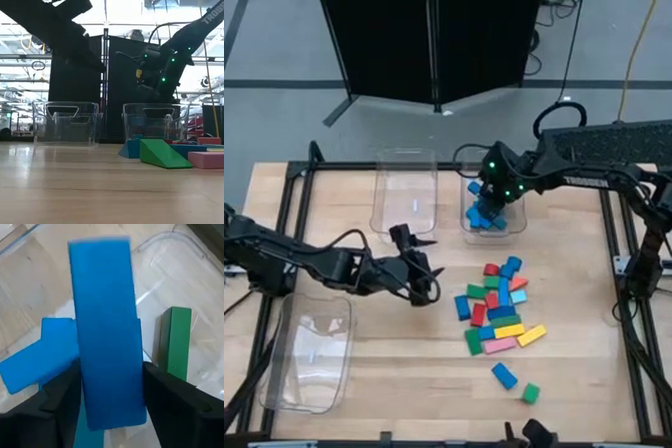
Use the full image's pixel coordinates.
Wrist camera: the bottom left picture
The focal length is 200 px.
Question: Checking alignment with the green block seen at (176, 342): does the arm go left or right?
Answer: right

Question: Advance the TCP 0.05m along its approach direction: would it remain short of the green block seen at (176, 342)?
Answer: no

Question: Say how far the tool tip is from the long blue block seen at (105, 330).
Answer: 1.0in

